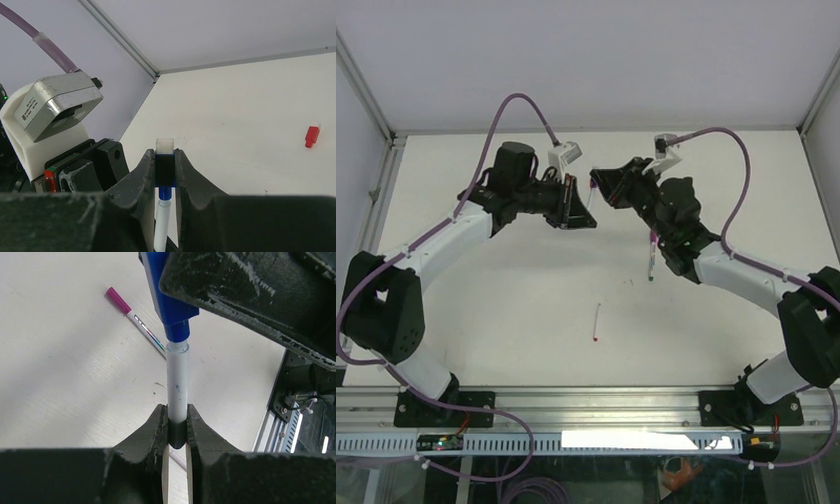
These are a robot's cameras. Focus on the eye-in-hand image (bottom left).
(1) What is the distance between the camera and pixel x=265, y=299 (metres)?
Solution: 0.065
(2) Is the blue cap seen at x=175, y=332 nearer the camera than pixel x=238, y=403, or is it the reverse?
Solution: blue cap seen at x=175, y=332
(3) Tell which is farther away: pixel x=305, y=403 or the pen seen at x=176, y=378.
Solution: pixel x=305, y=403
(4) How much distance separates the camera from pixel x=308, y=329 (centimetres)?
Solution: 7.8
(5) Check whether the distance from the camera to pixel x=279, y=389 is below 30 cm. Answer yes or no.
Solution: No
